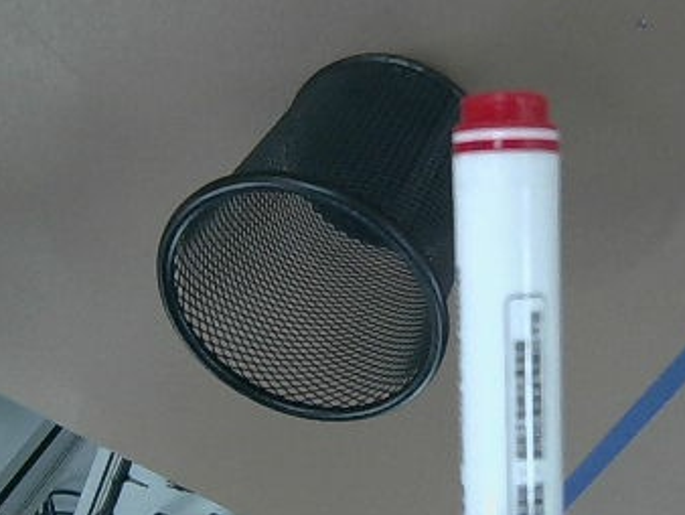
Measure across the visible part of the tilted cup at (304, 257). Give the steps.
Physical span ≈ 12.1 cm
Edge pixels: (298, 415), (313, 75)
Span in pixels = √((313 - 298)² + (415 - 75)²) = 340 px
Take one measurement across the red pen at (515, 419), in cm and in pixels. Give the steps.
Physical span ≈ 1.3 cm
Edge pixels: (461, 420), (562, 419)
Span in pixels = √((562 - 461)² + (420 - 419)²) = 101 px
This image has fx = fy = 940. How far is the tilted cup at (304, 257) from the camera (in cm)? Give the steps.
Depth = focal length × physical span / span in pixels = 940 × 12.1 / 340 = 33.5 cm
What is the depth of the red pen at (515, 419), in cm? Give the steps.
Depth = focal length × physical span / span in pixels = 940 × 1.3 / 101 = 12.1 cm
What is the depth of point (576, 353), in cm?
39.3
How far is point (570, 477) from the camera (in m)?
0.43
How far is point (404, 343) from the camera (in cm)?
31.3
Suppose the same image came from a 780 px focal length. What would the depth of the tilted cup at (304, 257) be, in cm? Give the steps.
Depth = focal length × physical span / span in pixels = 780 × 12.1 / 340 = 27.8 cm
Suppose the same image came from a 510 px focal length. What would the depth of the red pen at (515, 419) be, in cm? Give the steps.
Depth = focal length × physical span / span in pixels = 510 × 1.3 / 101 = 6.6 cm
